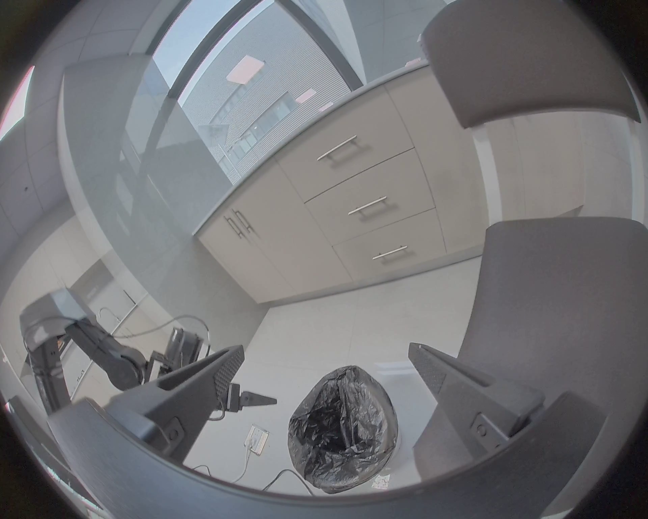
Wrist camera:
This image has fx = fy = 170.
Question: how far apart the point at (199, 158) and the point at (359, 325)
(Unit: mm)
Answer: Somewhere around 1626 mm.

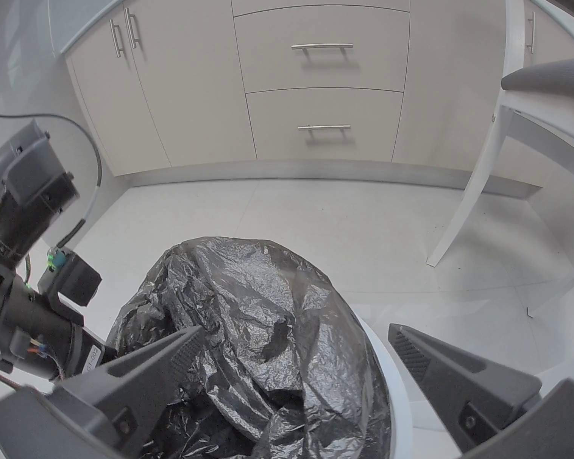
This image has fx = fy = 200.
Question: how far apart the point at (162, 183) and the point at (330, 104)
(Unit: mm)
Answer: Somewhere around 844 mm.

